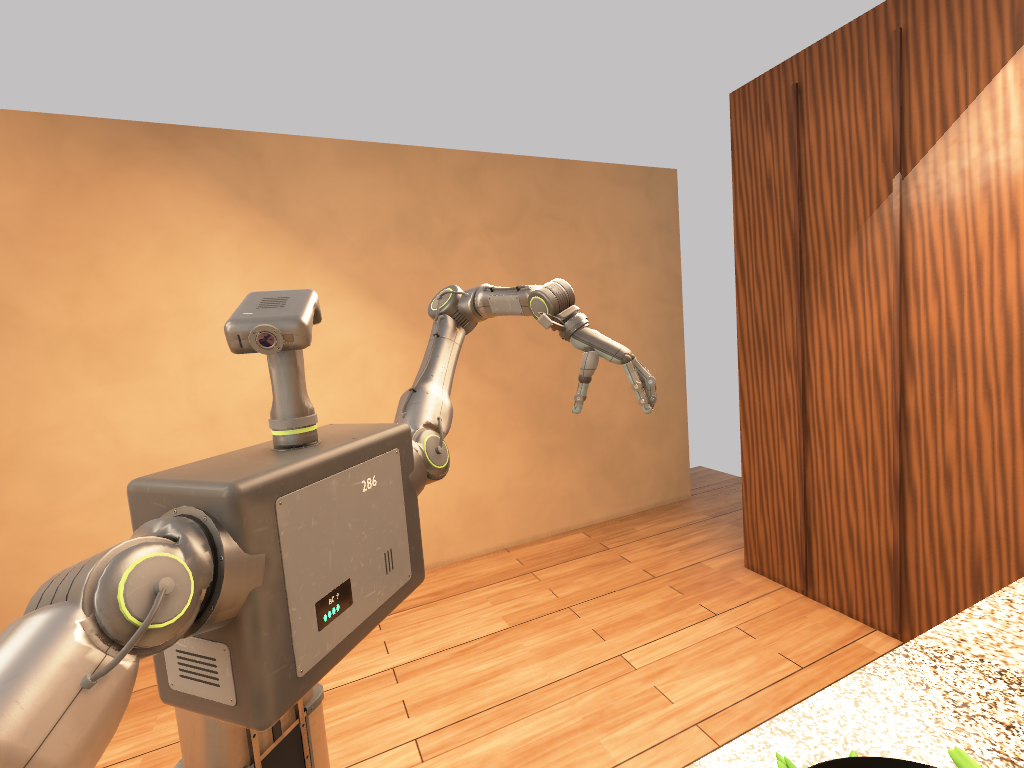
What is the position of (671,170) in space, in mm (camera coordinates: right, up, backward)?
(1332, 1784, -4043)

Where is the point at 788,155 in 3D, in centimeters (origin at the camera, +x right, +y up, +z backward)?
(143.1, 118.3, -250.5)

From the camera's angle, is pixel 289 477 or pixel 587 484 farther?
pixel 587 484

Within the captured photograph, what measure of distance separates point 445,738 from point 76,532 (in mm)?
2226

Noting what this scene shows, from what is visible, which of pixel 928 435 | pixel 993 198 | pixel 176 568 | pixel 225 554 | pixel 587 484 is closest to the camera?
pixel 176 568

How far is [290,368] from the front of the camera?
677mm

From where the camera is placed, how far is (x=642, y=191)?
3934 mm

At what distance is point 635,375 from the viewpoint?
0.914 meters

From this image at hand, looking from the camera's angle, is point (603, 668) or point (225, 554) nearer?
point (225, 554)

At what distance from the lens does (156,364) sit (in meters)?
2.661

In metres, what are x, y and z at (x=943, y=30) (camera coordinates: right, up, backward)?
(1.682, 1.378, -1.887)

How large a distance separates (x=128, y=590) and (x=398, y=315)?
286.2cm

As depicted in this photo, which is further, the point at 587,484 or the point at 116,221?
the point at 587,484

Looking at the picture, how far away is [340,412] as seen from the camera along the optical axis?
3072 millimetres

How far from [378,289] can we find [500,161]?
4.173ft

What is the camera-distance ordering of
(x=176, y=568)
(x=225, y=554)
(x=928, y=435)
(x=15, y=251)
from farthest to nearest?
1. (x=15, y=251)
2. (x=928, y=435)
3. (x=225, y=554)
4. (x=176, y=568)

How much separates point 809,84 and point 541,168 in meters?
1.717

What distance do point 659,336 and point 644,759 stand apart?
3024 millimetres

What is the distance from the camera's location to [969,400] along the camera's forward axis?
1.941 metres

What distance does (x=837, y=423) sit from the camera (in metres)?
2.429

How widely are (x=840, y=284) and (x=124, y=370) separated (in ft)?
12.160

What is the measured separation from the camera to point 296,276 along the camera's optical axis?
9.590 feet

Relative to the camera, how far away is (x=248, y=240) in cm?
280.8
